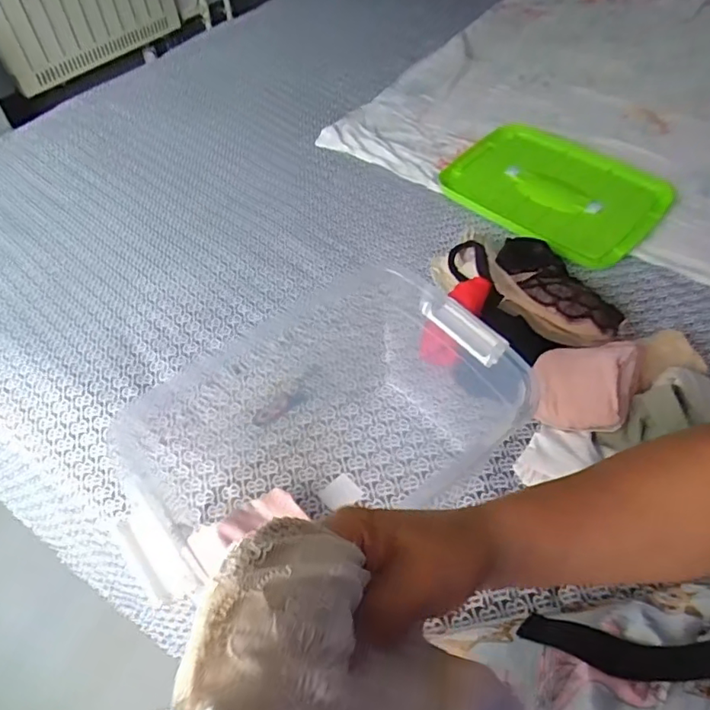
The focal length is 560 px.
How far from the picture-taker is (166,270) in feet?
2.795

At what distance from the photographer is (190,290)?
82.3 cm

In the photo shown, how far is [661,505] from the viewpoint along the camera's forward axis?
31.6cm

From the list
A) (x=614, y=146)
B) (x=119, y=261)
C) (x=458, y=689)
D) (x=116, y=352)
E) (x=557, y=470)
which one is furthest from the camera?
(x=614, y=146)

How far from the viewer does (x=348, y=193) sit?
967 mm

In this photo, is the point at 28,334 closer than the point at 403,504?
No

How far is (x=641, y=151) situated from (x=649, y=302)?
1.288 ft

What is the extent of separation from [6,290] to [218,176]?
0.401 metres

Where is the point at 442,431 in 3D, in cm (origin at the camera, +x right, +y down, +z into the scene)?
(10.6, 9.2, 66.7)

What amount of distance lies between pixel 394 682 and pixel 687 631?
0.953ft

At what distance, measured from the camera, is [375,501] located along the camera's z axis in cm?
61.5

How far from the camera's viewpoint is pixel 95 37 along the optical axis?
2.003m

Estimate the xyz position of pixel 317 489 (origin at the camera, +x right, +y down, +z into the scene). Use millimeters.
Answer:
(-42, 151, 624)

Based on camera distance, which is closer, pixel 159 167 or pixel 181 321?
pixel 181 321

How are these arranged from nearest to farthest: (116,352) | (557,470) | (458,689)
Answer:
(458,689)
(557,470)
(116,352)

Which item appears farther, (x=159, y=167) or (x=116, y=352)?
(x=159, y=167)

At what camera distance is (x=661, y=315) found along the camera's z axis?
0.798 meters

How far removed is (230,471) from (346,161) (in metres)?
0.653

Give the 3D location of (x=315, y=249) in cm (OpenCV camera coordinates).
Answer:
(-6.2, -16.6, 87.8)

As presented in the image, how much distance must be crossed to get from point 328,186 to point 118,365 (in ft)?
1.568

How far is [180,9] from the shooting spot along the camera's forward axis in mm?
2242

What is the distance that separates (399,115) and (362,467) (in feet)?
2.558

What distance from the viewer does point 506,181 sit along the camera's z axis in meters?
0.995
